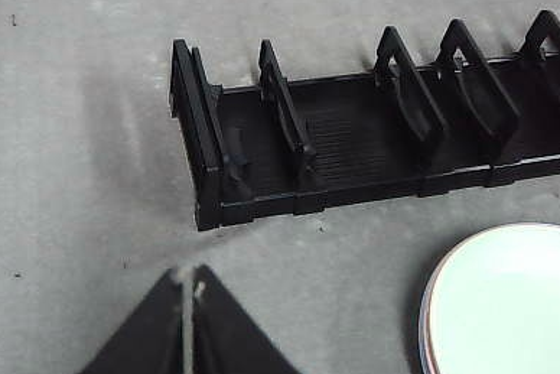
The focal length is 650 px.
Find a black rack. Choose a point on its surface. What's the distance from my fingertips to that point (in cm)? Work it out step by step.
Where the fingertips would meet: pixel (193, 288), depth ≈ 12.3 cm
Black rack: pixel (400, 129), depth ≈ 51.6 cm
Forward = object depth - fingertip depth = 51.6 - 12.3 = 39.3 cm
Right of the fingertips ≈ 16.6 cm
Down from the fingertips ≈ -3.1 cm
Distance = √(forward² + right² + down²) = √(39.3² + 16.6² + (-3.1)²) = 42.8 cm
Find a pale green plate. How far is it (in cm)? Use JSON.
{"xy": [528, 324], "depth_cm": 43.8}
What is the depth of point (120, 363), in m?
0.087
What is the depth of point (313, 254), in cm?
46.5
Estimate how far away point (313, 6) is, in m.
0.618
